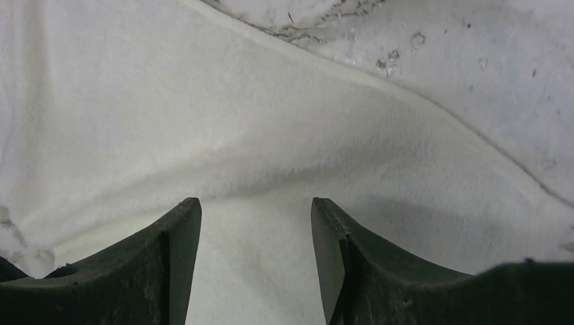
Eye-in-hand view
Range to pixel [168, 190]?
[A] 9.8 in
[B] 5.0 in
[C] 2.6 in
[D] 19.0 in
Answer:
A
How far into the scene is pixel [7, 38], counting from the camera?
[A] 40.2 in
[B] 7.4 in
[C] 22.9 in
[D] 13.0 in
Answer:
D
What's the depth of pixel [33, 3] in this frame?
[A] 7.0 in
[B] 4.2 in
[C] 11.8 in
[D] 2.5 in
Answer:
C
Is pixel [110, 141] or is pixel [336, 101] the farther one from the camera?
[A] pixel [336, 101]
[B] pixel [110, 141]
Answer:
B
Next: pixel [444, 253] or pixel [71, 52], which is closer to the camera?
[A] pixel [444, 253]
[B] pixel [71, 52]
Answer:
A
